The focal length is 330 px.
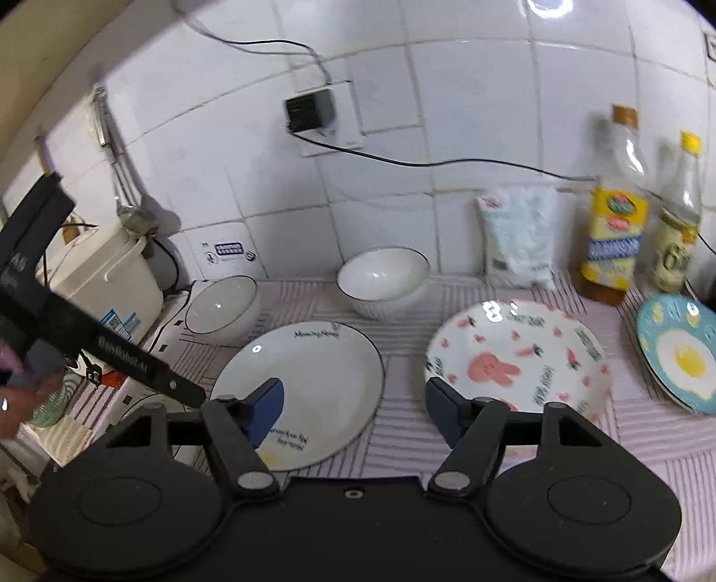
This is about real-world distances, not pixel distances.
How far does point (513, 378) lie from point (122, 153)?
2.348 ft

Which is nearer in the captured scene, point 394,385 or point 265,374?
point 394,385

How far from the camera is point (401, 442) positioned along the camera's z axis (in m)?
0.300

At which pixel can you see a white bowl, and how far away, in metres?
[383, 280], 0.457 metres

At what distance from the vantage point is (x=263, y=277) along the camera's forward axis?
0.590 meters

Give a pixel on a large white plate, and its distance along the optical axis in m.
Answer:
(304, 385), 0.378 m

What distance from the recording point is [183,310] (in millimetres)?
564

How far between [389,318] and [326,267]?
0.183m

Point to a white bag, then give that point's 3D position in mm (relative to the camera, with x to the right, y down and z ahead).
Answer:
(519, 237), at (207, -90, 369)

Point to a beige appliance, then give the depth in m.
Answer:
(99, 278), 0.421 m

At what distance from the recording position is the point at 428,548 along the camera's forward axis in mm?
41

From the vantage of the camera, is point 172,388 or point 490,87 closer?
point 172,388

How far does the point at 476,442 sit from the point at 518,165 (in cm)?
40.3

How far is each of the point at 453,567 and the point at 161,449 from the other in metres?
0.064

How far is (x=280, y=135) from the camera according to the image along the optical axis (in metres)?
0.406

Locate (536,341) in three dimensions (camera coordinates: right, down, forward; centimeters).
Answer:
(21.1, 3.6, 33.9)

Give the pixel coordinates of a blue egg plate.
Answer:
[676,354]

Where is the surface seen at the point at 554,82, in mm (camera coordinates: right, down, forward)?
(239, -270, 270)

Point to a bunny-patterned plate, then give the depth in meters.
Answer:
(515, 354), 0.340 meters

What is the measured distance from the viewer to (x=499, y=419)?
0.081 metres

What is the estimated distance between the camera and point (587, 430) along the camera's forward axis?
0.068 metres

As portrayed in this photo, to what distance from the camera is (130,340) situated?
49.0cm

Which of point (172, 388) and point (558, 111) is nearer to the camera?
point (172, 388)
